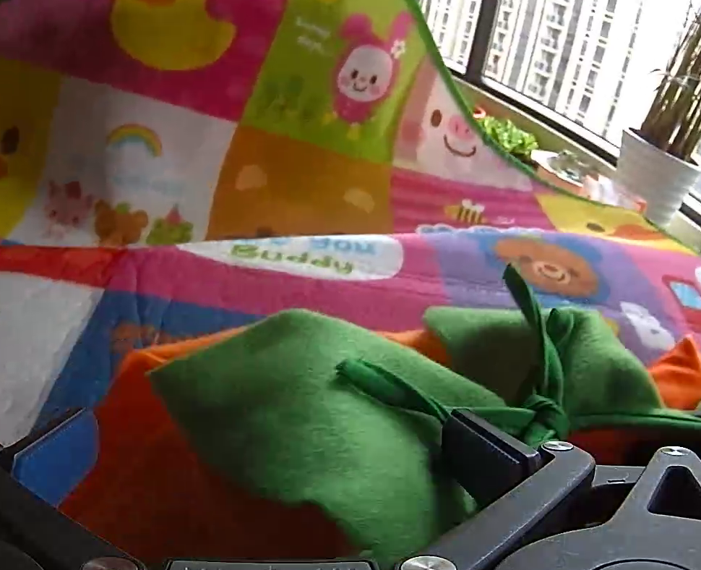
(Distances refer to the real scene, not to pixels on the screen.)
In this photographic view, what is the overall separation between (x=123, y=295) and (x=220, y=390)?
14.9 cm

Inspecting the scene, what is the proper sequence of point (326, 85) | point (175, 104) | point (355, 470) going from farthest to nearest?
1. point (326, 85)
2. point (175, 104)
3. point (355, 470)

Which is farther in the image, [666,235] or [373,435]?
[666,235]

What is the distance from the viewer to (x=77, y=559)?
59 millimetres

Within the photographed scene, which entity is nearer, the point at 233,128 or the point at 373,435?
the point at 373,435

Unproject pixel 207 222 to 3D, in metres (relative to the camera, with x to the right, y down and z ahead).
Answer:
(-0.144, -0.064, 0.534)

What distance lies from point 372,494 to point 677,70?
6.263 feet

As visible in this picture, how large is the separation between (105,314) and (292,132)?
0.346 m

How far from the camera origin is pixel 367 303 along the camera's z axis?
30.1cm

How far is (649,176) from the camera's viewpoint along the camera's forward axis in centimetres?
153.9

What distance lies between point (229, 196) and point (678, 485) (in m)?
0.513

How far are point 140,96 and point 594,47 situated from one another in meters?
2.363

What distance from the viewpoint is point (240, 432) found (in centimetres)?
13.4

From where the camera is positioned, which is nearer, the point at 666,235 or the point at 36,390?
the point at 36,390

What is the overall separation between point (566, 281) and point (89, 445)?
33.2 cm

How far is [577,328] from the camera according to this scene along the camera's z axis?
7.82 inches

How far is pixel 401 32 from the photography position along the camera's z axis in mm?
549

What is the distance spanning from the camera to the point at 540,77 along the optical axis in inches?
97.91

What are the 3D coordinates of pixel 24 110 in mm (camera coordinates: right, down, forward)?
(-327, -182, 460)

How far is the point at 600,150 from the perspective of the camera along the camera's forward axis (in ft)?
6.981

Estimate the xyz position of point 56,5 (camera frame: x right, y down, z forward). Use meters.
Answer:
(-0.282, -0.282, 0.428)

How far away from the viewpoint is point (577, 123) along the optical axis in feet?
7.731

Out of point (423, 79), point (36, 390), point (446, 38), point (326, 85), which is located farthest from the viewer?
point (446, 38)
